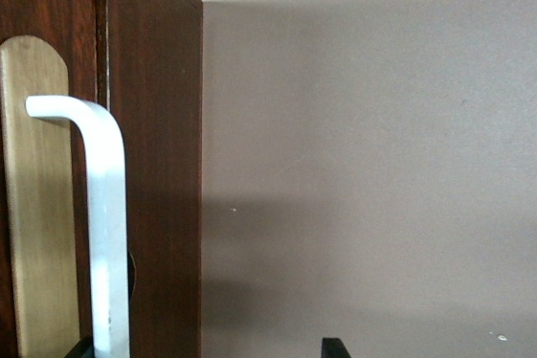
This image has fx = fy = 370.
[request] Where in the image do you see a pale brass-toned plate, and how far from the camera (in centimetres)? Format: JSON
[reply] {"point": [36, 222], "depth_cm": 13.5}
